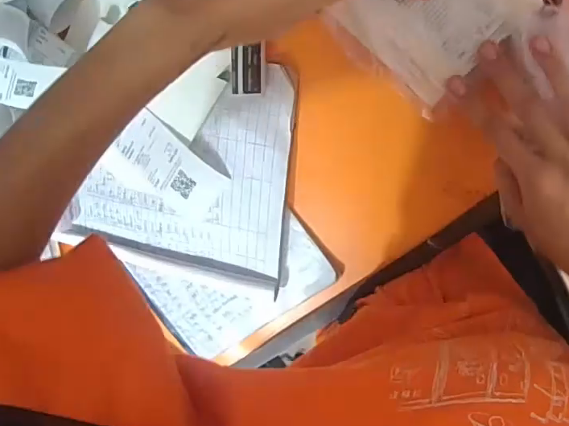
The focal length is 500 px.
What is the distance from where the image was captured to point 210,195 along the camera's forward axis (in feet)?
1.49

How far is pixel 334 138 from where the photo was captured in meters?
0.41

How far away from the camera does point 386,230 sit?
0.42 metres

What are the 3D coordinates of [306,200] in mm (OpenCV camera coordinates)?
(20, -11, 444)

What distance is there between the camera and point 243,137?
428mm

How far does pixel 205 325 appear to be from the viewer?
51.9 cm

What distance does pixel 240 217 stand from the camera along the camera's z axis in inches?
17.81

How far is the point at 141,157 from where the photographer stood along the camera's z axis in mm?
455

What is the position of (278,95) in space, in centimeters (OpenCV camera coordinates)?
(-0.7, -9.7, 40.6)

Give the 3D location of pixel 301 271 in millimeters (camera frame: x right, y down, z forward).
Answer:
(15, 54, 463)

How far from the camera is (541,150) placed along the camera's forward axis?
0.27m

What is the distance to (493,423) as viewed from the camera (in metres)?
0.21
